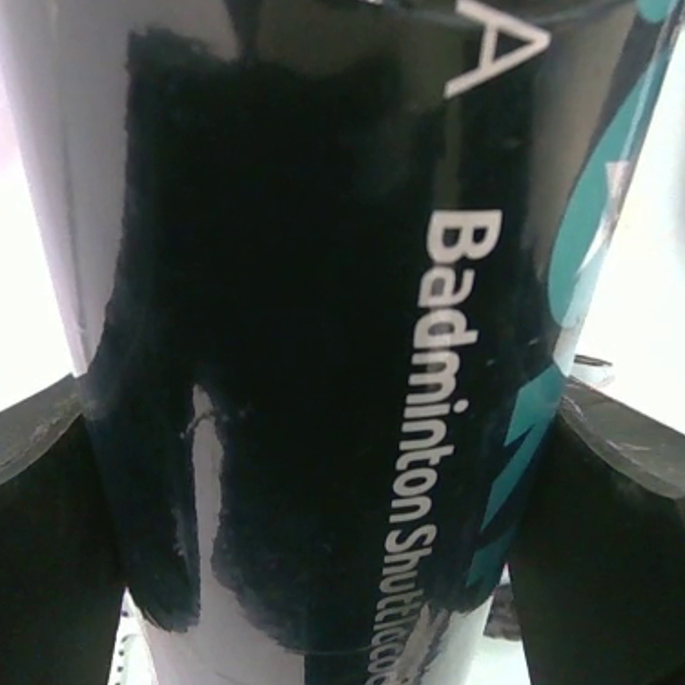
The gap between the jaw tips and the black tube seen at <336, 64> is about 100mm.
